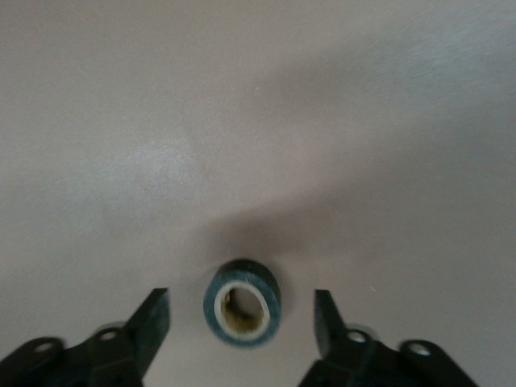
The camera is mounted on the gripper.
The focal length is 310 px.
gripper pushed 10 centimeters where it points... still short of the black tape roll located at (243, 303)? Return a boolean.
False
